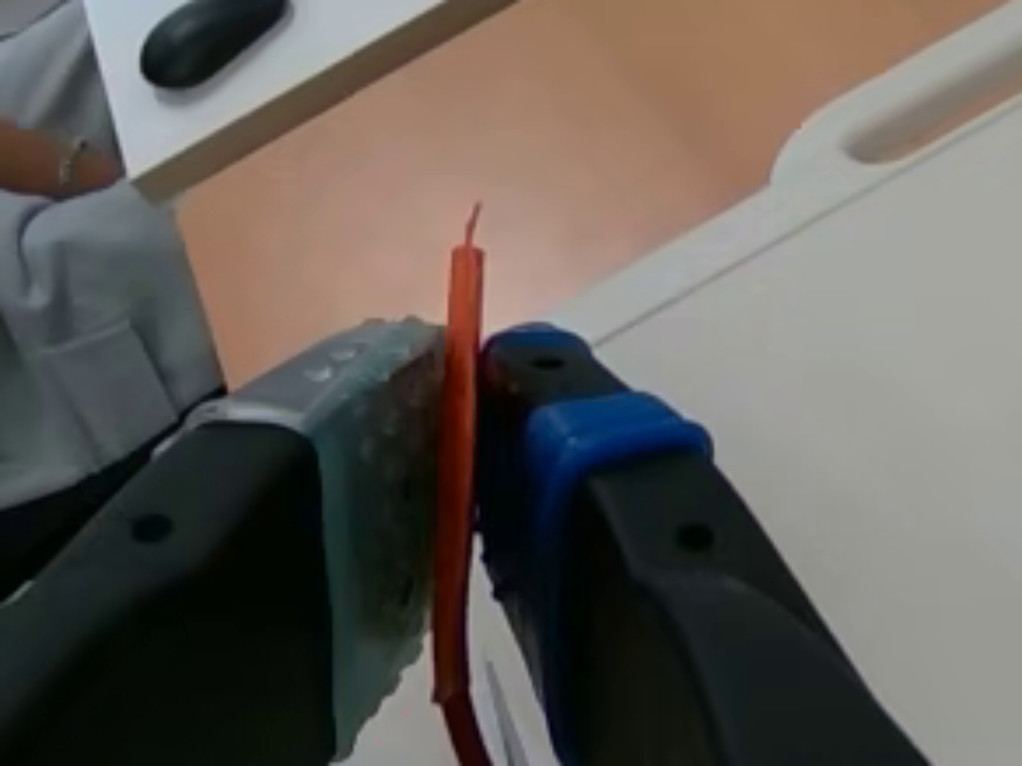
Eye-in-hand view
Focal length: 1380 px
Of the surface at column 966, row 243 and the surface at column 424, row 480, the surface at column 966, row 243 is lower.
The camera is 25 centimetres above the tabletop.
